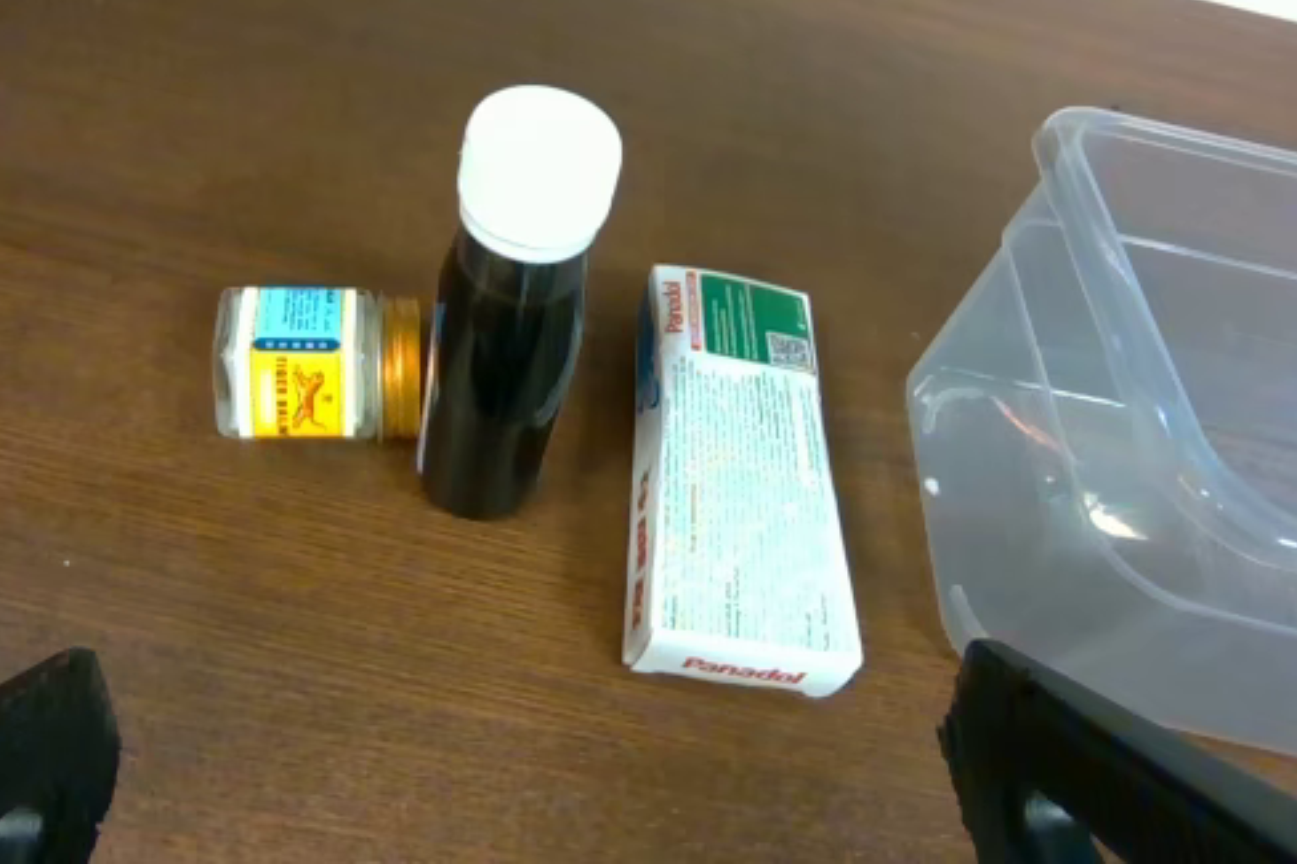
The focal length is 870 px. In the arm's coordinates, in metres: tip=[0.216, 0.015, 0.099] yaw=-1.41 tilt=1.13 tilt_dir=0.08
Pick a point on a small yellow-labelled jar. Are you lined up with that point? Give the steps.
Small yellow-labelled jar: pixel (314, 346)
Going straight down, the gripper lands: below the image
Gap right in the image ~ -0.043 m
Gap up in the image ~ 0.105 m
Image right, in the arm's axes = (cos(yaw), sin(yaw)) = (cos(-1.41), sin(-1.41)) = (0.160, -0.987)
Image up, in the arm's axes = (-sin(yaw), cos(yaw)) = (0.987, 0.160)
Move = gap right * image right + gap up * image up = -0.043 * (0.160, -0.987) + 0.105 * (0.987, 0.160) = (0.097, 0.059) m
New position = tip + move = (0.216, 0.015) + (0.097, 0.059) = (0.313, 0.074) m
Distance to move = sqrt(0.097**2 + 0.059**2) = 0.114 m
Lined up (within 0.02 m)? 0.114 >= 0.02, so no
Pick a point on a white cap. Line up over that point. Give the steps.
White cap: pixel (540, 155)
Going straight down, the gripper lands: below the image
Gap right in the image ~ 0.001 m
Gap up in the image ~ 0.100 m
Image right, in the arm's axes = (cos(yaw), sin(yaw)) = (cos(-1.41), sin(-1.41)) = (0.160, -0.987)
Image up, in the arm's axes = (-sin(yaw), cos(yaw)) = (0.987, 0.160)
Move = gap right * image right + gap up * image up = 0.001 * (0.160, -0.987) + 0.100 * (0.987, 0.160) = (0.099, 0.015) m
New position = tip + move = (0.216, 0.015) + (0.099, 0.015) = (0.315, 0.030) m
Distance to move = sqrt(0.099**2 + 0.015**2) = 0.100 m
Lined up before the move (within 0.02 m)? 0.100 >= 0.02, so no
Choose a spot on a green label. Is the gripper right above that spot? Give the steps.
Green label: pixel (753, 315)
Going straight down, the gripper lands: below the image
Gap right in the image ~ 0.080 m
Gap up in the image ~ 0.145 m
Image right, in the arm's axes = (cos(yaw), sin(yaw)) = (cos(-1.41), sin(-1.41)) = (0.160, -0.987)
Image up, in the arm's axes = (-sin(yaw), cos(yaw)) = (0.987, 0.160)
Move = gap right * image right + gap up * image up = 0.080 * (0.160, -0.987) + 0.145 * (0.987, 0.160) = (0.156, -0.056) m
New position = tip + move = (0.216, 0.015) + (0.156, -0.056) = (0.372, -0.041) m
Distance to move = sqrt(0.156**2 + (-0.056)**2) = 0.166 m
Lined up (within 0.02 m)? 0.166 >= 0.02, so no
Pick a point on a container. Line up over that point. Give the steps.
Container: pixel (1149, 381)
Going straight down, the gripper lands: below the image
Gap right in the image ~ 0.130 m
Gap up in the image ~ 0.076 m
Image right, in the arm's axes = (cos(yaw), sin(yaw)) = (cos(-1.41), sin(-1.41)) = (0.160, -0.987)
Image up, in the arm's axes = (-sin(yaw), cos(yaw)) = (0.987, 0.160)
Move = gap right * image right + gap up * image up = 0.130 * (0.160, -0.987) + 0.076 * (0.987, 0.160) = (0.096, -0.116) m
New position = tip + move = (0.216, 0.015) + (0.096, -0.116) = (0.312, -0.101) m
Distance to move = sqrt(0.096**2 + (-0.116)**2) = 0.151 m
Lined up before the move (within 0.02 m)? 0.151 >= 0.02, so no
